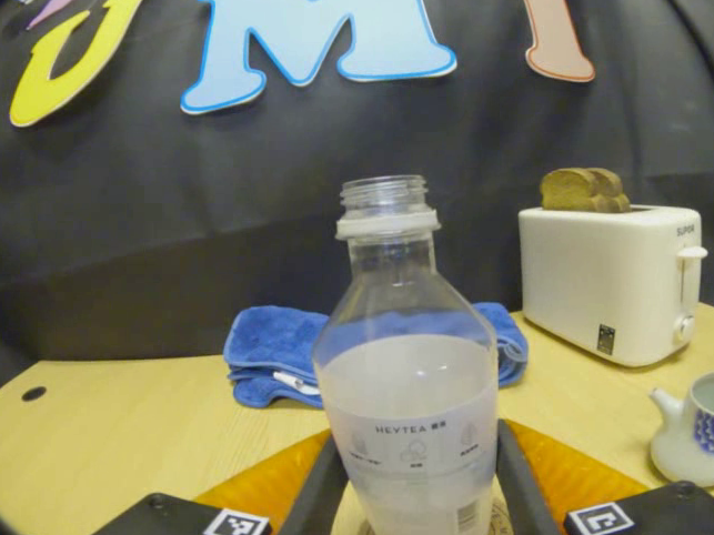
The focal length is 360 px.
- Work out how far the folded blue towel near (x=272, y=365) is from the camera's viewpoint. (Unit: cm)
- Roughly 34.8 centimetres from the viewpoint.
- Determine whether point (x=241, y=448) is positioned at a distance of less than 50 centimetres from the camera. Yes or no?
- yes
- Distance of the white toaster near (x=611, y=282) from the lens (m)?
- I'd say 0.264 metres.
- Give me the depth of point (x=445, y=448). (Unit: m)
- The depth is 0.092 metres.
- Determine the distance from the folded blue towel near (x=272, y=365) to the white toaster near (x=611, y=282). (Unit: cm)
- Close to 34.7 centimetres.
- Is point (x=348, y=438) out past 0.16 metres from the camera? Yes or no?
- no
